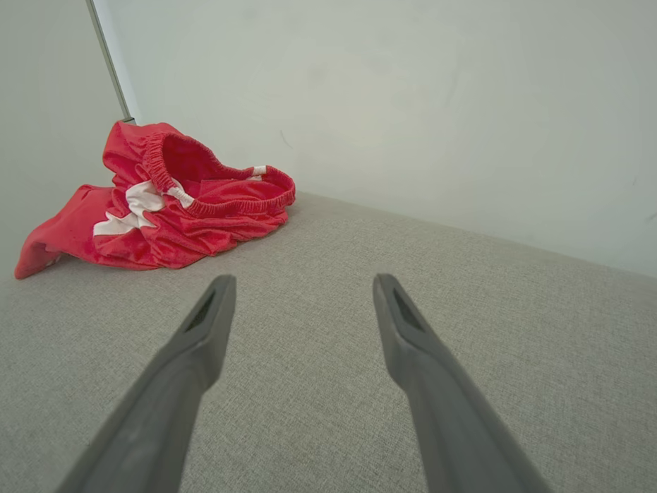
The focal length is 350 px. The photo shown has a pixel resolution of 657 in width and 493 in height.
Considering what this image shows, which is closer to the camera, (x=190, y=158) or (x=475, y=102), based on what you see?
(x=190, y=158)

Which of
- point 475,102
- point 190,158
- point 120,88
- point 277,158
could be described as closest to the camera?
point 190,158

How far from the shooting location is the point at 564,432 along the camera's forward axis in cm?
18.4

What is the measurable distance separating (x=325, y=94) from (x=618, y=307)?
0.476m

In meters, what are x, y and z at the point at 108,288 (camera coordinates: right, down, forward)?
(-0.208, 0.040, 0.315)

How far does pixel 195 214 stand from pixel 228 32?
46.0 centimetres

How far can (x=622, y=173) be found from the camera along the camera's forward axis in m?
0.397

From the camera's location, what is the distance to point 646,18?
0.327m

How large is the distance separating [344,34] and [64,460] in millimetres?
565

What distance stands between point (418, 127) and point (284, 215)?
0.836 ft

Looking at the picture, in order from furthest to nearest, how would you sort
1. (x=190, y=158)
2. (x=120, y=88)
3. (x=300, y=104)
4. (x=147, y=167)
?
(x=120, y=88), (x=300, y=104), (x=190, y=158), (x=147, y=167)

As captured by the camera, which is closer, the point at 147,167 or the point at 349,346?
the point at 349,346

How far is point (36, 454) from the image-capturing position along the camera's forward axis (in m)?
0.201

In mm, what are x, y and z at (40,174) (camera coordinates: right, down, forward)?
(-642, -160, 729)

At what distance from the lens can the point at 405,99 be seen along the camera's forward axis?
0.496 metres

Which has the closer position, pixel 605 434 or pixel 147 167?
pixel 605 434

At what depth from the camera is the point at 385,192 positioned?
1.924ft

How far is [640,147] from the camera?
37.7 centimetres

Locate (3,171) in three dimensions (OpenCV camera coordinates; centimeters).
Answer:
(-67.6, -15.7, 67.1)

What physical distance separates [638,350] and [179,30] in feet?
2.758

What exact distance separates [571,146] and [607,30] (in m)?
0.121

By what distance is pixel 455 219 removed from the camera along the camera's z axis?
537mm

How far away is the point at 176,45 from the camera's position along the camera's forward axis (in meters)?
0.699
